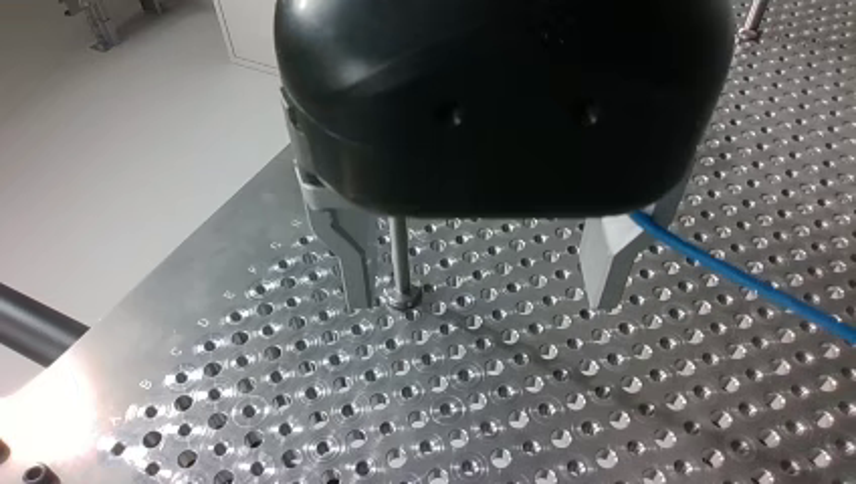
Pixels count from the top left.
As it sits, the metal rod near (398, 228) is 5.8 cm tall.
